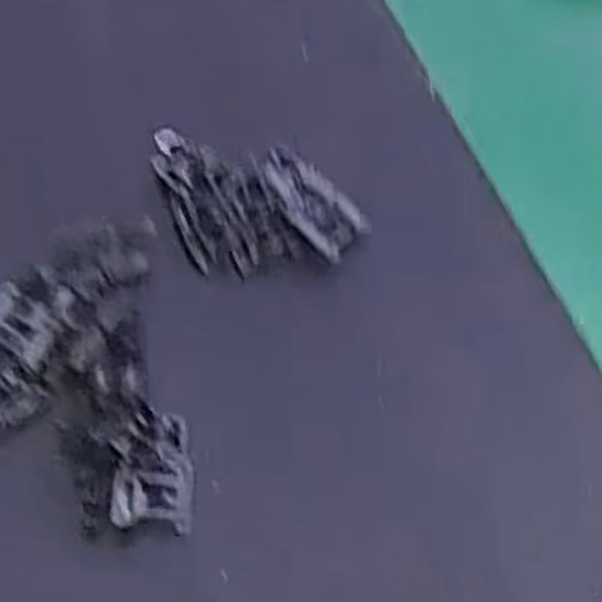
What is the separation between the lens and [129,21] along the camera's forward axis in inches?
21.24

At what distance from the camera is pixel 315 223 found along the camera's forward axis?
0.386 metres

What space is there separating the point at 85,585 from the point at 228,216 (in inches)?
6.17

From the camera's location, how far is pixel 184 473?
1.096ft

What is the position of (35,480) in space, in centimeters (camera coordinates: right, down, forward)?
(-9.8, 6.7, 34.8)

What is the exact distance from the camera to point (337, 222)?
384 mm

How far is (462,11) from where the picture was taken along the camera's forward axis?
2.110ft

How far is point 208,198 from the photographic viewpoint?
396mm

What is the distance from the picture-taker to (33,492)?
1.141 ft

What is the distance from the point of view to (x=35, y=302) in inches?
14.79

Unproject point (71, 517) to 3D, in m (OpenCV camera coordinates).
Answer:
(-0.084, 0.080, 0.341)

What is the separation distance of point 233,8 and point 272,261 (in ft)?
0.594

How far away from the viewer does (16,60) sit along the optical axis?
1.890ft

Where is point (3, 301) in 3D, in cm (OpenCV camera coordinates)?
(-11.4, 0.1, 37.5)
